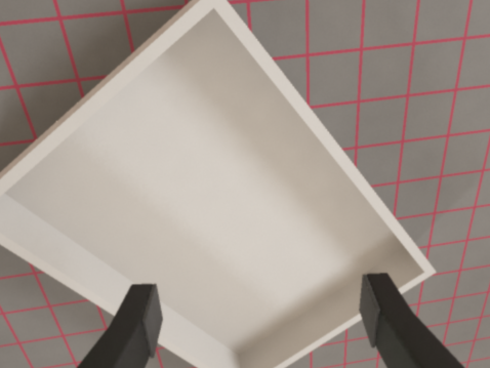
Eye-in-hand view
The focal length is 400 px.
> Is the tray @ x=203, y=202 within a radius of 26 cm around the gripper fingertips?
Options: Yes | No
Yes
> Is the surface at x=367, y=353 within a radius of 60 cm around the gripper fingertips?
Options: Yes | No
Yes
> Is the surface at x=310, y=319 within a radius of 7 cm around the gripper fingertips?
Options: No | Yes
No
